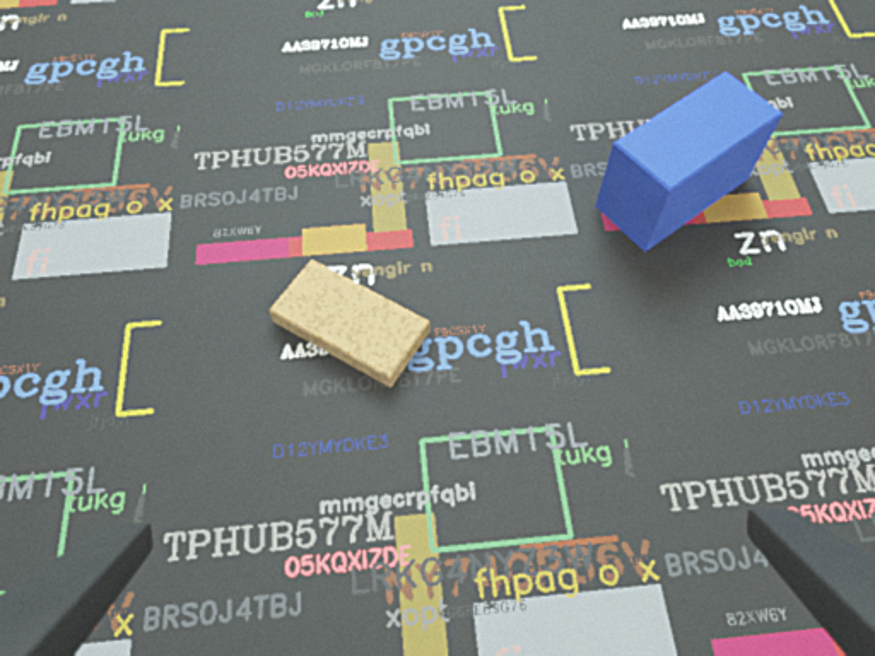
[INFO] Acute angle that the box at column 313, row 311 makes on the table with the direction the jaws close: 32 deg
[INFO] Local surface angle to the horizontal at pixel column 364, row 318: 0 deg
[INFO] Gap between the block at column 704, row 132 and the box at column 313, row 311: 10.4 cm
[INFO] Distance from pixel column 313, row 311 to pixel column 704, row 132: 18.4 cm
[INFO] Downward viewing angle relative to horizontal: 61 deg
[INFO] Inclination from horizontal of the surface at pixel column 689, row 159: 0 deg
